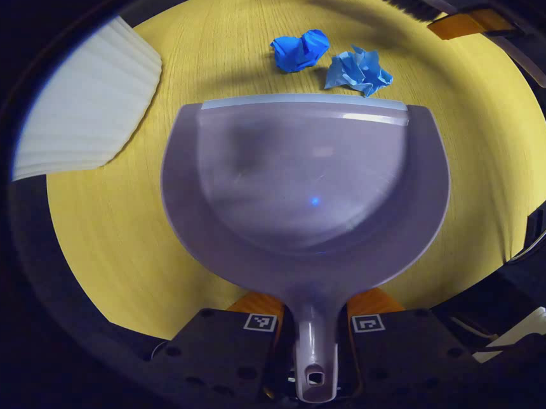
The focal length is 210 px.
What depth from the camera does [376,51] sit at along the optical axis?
0.107 metres

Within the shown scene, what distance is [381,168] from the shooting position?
5.74 inches

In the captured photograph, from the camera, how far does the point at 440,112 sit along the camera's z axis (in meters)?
0.139

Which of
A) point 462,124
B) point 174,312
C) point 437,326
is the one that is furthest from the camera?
point 174,312

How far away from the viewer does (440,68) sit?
12.6 cm

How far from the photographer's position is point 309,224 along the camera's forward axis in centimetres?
15.6

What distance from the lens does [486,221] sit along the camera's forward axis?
5.68 inches

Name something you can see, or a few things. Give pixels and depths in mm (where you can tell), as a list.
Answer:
- desktop (100, 233)
- dustpan (303, 182): 156 mm
- ribbed bin (87, 120)

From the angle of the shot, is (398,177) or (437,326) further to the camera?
(398,177)

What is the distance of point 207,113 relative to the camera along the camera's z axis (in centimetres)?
15.6

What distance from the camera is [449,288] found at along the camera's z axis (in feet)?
0.531

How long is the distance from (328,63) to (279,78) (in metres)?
0.055

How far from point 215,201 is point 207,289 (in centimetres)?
12.0

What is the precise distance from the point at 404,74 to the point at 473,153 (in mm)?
132

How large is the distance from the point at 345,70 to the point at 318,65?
5.0cm

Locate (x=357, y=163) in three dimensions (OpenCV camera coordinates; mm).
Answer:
(67, -37, 149)

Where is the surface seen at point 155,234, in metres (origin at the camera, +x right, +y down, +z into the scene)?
(-0.135, 0.038, 0.202)
